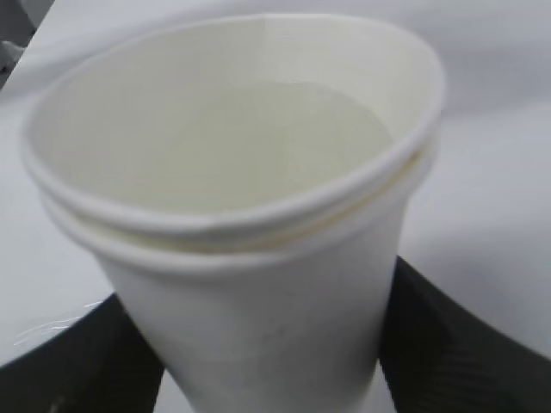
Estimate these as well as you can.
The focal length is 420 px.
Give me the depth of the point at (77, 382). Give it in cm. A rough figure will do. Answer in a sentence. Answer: From the lens, the point at (77, 382) is about 6 centimeters away.
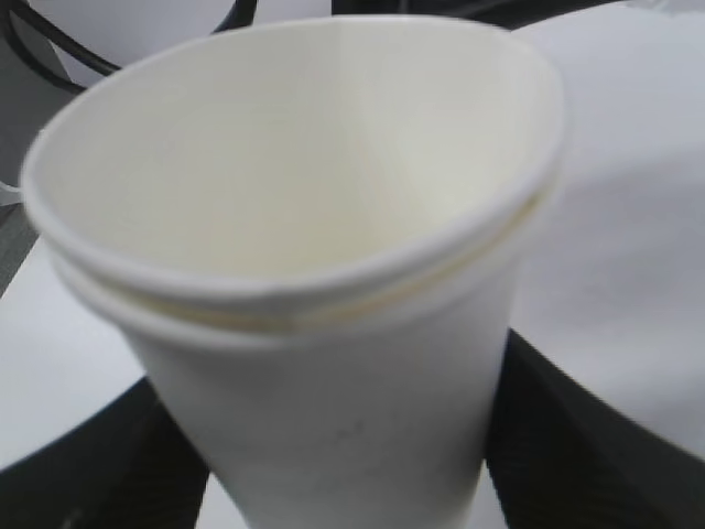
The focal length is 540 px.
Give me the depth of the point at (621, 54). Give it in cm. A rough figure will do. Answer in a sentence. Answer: From the lens, the point at (621, 54) is about 42 centimeters away.
